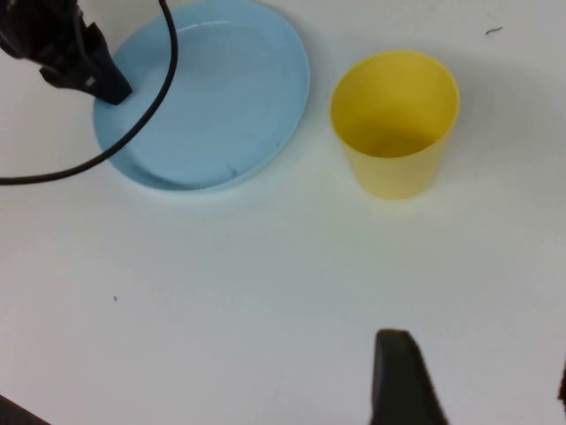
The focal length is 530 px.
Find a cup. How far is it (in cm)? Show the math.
Pixel: (395, 104)
Edges: (364, 187), (415, 51)
Size in the image = √((415 − 364)² + (187 − 51)²) = 145 px
Physical size ≈ 9.4 cm
Distance from the camera = focal length × physical size / size in the image = 530 × 9.4 / 145 = 34.4 cm
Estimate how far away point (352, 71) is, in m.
0.338
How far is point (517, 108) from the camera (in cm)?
39.1
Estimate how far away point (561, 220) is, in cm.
35.8
